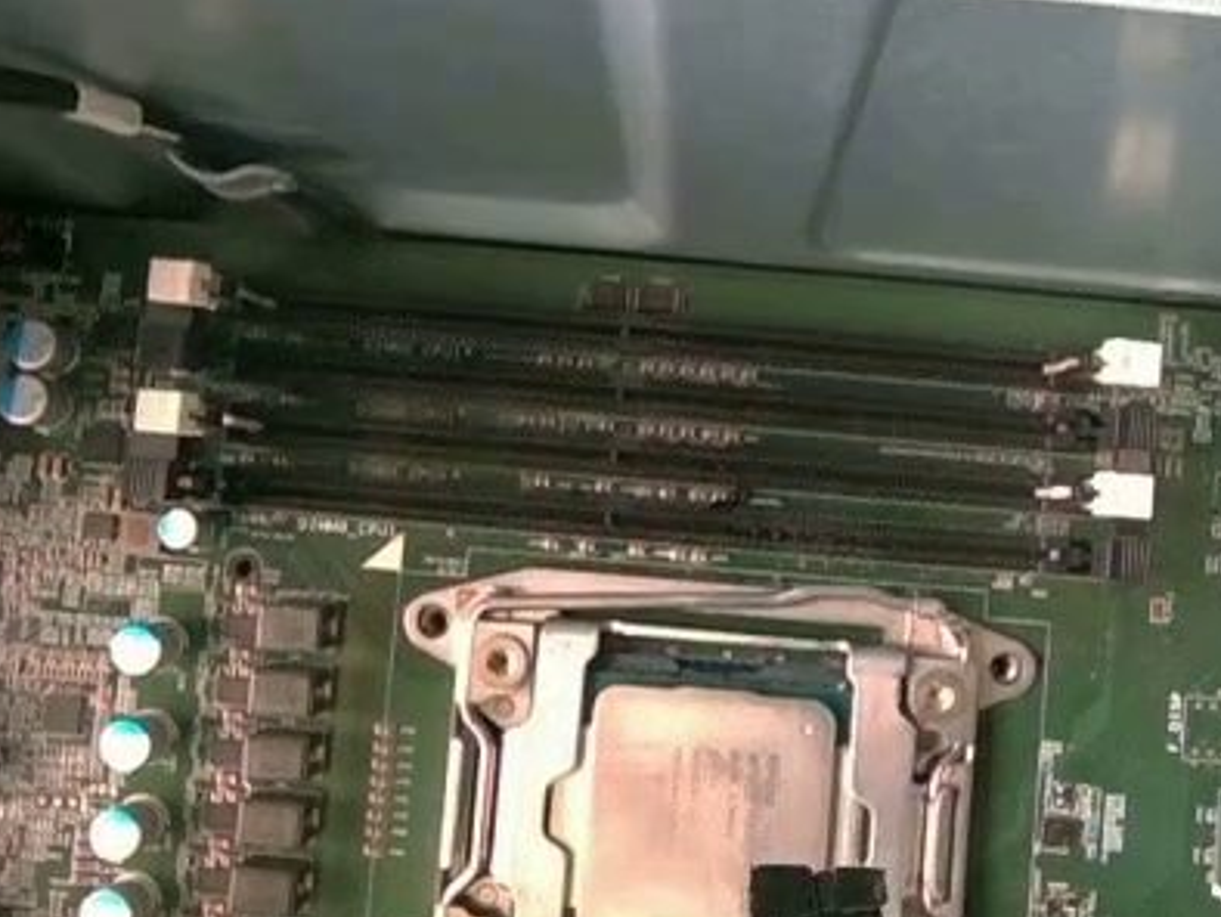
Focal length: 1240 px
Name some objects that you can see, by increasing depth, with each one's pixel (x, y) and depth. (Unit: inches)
- cylindrical capacitor: [137, 822], 7.4 in
- cylindrical capacitor: [131, 741], 7.5 in
- cylindrical capacitor: [137, 649], 7.5 in
- cylindrical capacitor: [178, 531], 7.6 in
- cylindrical capacitor: [32, 345], 7.6 in
- black RAM slot: [925, 360], 8.0 in

